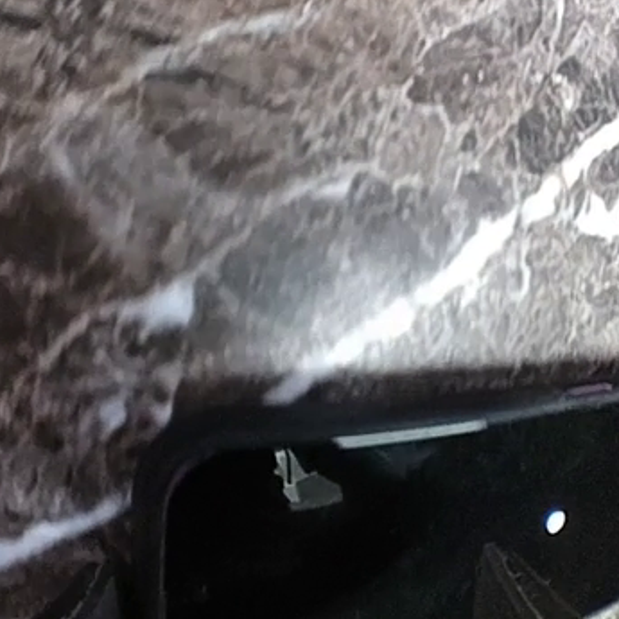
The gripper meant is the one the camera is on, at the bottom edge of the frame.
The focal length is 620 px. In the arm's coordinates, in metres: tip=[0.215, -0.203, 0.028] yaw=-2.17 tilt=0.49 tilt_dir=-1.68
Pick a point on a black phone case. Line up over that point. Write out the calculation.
Black phone case: at (225, 429)
Spot straight below the gripper: (288, 573)
Gap right in the picture: about -0.008 m
Gap up in the picture: about 0.028 m
Picture right, in the arm's axes = (cos(yaw), sin(yaw)) = (cos(-2.17), sin(-2.17)) = (-0.564, -0.826)
Picture up, in the arm's axes = (-sin(yaw), cos(yaw)) = (0.826, -0.564)
Move = gap right * picture right + gap up * picture up = -0.008 * (-0.564, -0.826) + 0.028 * (0.826, -0.564) = (0.028, -0.009) m
New position = tip + move = (0.215, -0.203) + (0.028, -0.009) = (0.243, -0.212) m
Length of the move = sqrt(0.028^2 + (-0.009)^2) = 0.029 m
Lined up to begin with (within 0.02 m)? 0.029 >= 0.02, so no
